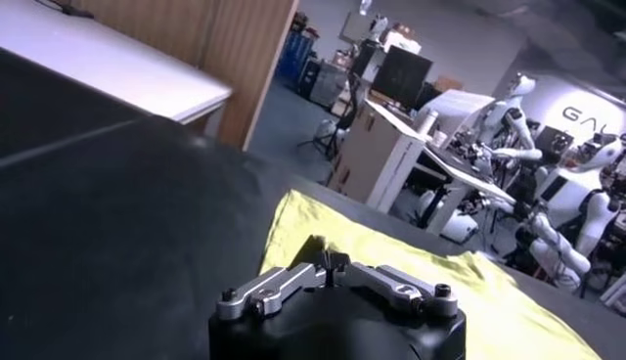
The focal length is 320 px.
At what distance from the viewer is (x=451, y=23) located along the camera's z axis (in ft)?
20.289

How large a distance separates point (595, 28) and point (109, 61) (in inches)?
306.42

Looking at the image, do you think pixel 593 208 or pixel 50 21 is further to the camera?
pixel 593 208

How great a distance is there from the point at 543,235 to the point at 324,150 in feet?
8.443

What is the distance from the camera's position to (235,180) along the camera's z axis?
529 mm

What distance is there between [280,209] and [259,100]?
671 millimetres

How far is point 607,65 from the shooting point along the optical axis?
571.5 cm

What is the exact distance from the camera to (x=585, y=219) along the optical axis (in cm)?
170.8

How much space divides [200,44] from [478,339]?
1.385 m

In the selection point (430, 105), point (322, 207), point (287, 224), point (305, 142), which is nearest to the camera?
point (287, 224)

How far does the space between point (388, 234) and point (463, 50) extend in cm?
683.6

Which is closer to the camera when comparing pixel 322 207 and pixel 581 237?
pixel 322 207

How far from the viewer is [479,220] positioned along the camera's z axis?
3796mm

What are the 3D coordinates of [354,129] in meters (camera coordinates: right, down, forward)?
(0.232, -0.288, 1.804)

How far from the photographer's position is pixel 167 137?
1.835ft

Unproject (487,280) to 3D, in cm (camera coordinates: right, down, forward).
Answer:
(32.0, 18.1, 58.4)

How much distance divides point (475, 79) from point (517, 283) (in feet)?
21.984

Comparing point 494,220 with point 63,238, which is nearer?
point 63,238

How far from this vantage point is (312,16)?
6872 millimetres

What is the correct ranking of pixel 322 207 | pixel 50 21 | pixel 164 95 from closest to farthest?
1. pixel 322 207
2. pixel 164 95
3. pixel 50 21

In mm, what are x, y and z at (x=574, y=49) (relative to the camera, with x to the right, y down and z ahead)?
(4774, -2399, 5803)

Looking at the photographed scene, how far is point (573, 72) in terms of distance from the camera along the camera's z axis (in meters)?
5.861

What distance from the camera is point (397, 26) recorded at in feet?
21.513
